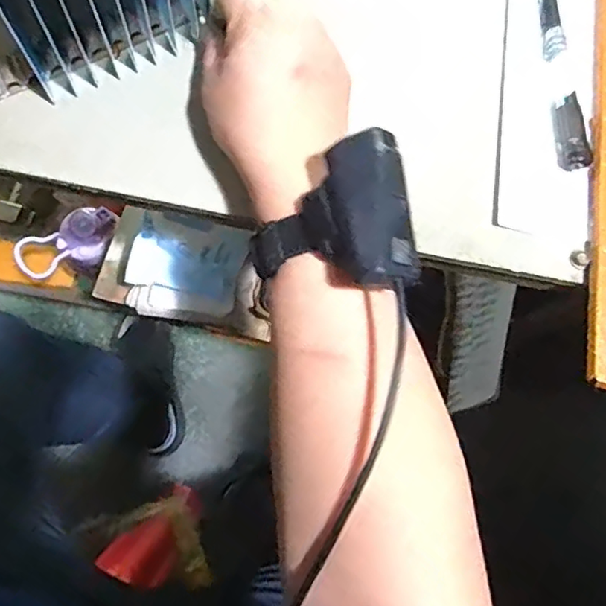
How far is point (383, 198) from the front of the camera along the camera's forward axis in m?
0.243

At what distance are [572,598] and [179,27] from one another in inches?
23.13

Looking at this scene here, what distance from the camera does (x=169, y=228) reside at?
486mm

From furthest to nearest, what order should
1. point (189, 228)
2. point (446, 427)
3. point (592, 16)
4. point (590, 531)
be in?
point (590, 531) → point (189, 228) → point (592, 16) → point (446, 427)

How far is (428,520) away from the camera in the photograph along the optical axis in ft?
0.797

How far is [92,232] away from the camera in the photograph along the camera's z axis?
2.145 ft

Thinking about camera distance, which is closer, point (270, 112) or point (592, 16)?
point (270, 112)

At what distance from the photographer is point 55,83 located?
342 mm

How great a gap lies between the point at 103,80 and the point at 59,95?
0.030 metres

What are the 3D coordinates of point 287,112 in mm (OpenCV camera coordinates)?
(-8, -99, 275)

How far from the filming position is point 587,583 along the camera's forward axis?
54.2cm

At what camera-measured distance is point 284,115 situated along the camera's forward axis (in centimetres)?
27.6

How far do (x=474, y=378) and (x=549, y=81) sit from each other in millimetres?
264

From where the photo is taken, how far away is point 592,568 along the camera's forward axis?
1.773 feet

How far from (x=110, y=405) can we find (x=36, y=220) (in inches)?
11.52

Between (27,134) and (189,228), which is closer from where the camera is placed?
(27,134)

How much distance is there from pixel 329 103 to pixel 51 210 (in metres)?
0.618

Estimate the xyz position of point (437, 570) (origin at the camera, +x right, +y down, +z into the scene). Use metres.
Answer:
(0.053, 0.103, 0.235)

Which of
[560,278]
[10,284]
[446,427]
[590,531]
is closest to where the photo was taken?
[446,427]

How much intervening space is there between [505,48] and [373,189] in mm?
204

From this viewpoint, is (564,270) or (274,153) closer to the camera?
(274,153)

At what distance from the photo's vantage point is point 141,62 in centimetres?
34.7

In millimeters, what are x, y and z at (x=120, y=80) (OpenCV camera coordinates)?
(-119, -146, 344)
